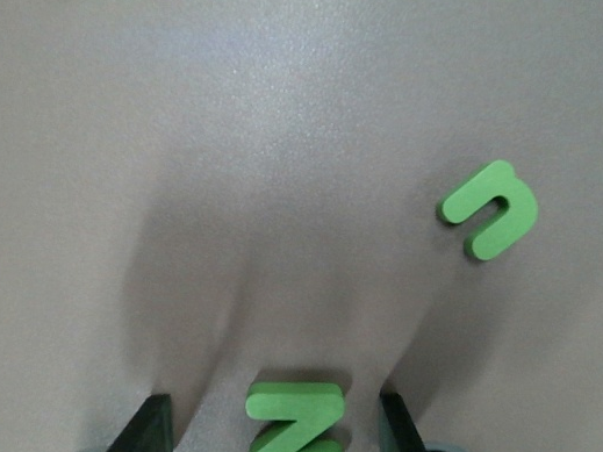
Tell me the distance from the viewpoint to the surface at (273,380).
14.5cm

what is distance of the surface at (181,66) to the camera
13.6cm

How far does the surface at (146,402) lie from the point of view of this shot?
14.4cm

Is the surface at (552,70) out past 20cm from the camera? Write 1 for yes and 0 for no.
0

